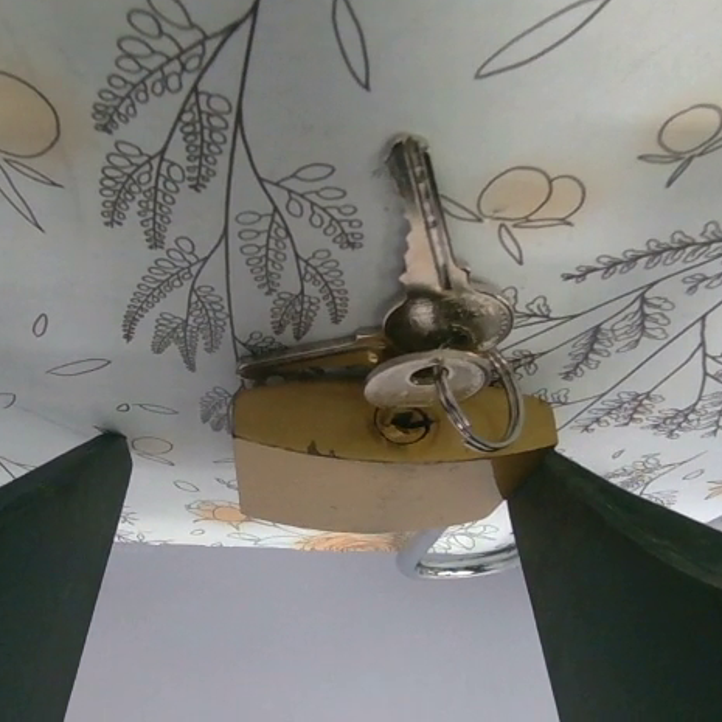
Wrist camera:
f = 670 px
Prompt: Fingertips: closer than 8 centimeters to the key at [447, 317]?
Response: Yes

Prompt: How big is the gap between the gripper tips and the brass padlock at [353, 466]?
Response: 3.5 centimeters

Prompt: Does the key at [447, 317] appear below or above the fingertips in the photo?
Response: Above

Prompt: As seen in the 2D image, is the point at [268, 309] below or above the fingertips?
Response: Above

